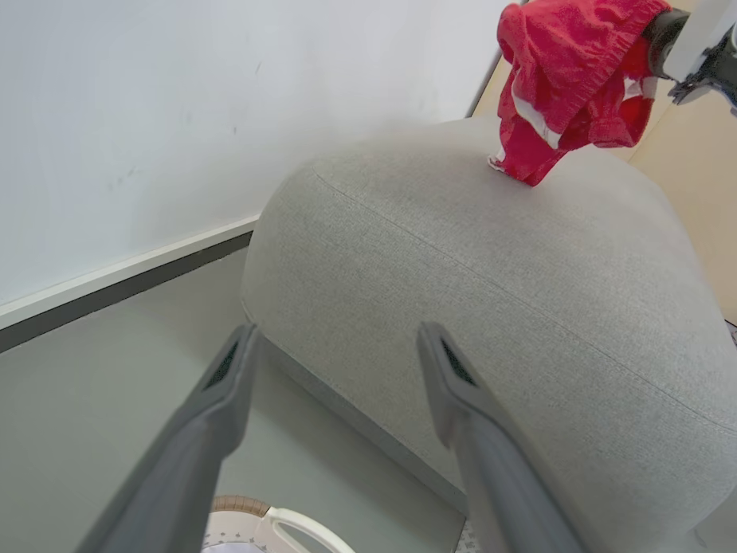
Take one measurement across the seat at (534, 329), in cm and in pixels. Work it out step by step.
Actual size ≈ 51.2 cm
Edges: (317, 157), (734, 488)
Size in pixels = √((734 − 317)² + (488 − 157)²) = 532 px
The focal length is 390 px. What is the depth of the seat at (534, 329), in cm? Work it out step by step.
Depth = focal length × actual size ÷ size in pixels = 390 × 51.2 ÷ 532 = 37.5 cm
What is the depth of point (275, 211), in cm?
45.5
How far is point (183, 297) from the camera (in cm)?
67.8
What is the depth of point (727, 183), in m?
1.17
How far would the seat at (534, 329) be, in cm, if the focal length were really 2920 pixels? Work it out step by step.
Depth = focal length × actual size ÷ size in pixels = 2920 × 51.2 ÷ 532 = 281.0 cm
